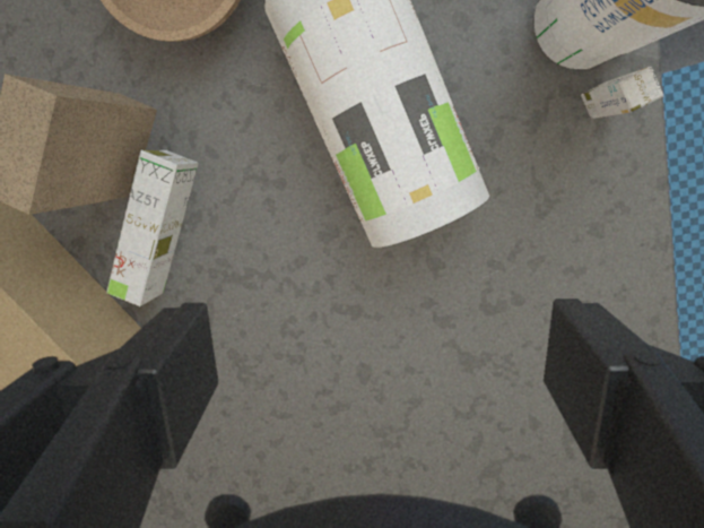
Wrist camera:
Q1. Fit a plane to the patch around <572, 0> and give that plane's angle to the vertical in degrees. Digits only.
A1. 0

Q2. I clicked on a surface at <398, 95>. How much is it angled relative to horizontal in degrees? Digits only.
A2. 18

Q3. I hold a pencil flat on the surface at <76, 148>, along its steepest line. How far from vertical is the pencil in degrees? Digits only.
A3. 0

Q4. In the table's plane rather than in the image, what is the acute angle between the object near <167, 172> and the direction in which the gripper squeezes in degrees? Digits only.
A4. 69

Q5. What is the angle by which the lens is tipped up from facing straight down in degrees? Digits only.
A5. 16

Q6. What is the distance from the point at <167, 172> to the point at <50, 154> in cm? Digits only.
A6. 6.2

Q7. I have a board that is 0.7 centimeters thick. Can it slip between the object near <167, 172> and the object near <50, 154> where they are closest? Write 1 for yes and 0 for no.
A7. 1

